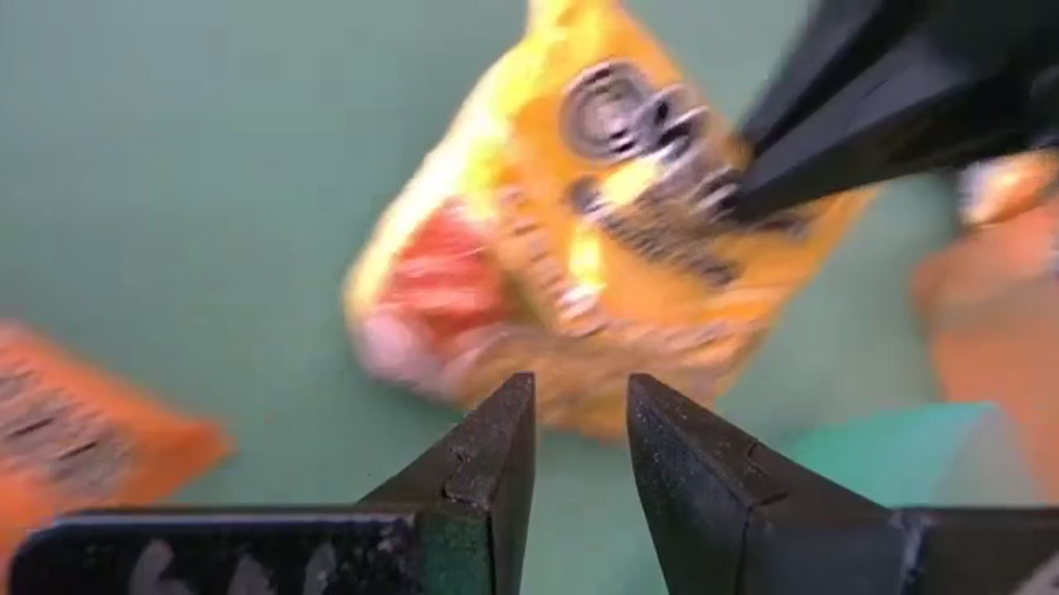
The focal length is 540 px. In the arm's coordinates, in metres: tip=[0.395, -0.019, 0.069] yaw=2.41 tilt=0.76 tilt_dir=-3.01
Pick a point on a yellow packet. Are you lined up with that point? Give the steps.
Yellow packet: at (613, 232)
Going straight down, the gripper lands at: (444, 403)
Error right in the image ≈ 0.015 m
Error up in the image ≈ 0.040 m
Image right, in the arm's axes = (cos(yaw), sin(yaw)) = (cos(2.41), sin(2.41)) = (-0.744, 0.668)
Image up, in the arm's axes = (-sin(yaw), cos(yaw)) = (-0.668, -0.744)
Move = error right × image right + error up × image up = 0.015 × (-0.744, 0.668) + 0.040 × (-0.668, -0.744) = (-0.038, -0.020) m
New position = tip + move = (0.395, -0.019) + (-0.038, -0.020) = (0.357, -0.039) m
Length of the move = √((-0.038)² + (-0.020)²) = 0.043 m
Lined up (within 0.02 m)? 0.043 ≥ 0.02, so no
